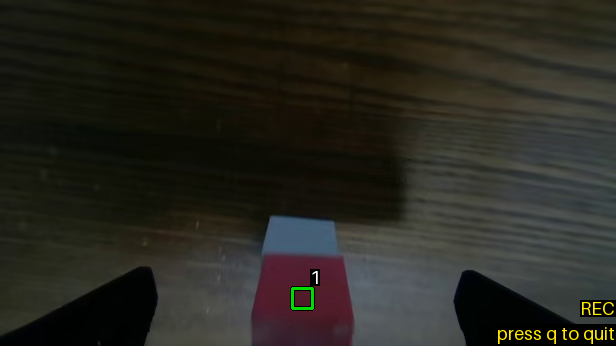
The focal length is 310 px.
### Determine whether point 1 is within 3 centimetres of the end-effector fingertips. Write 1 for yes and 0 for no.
1

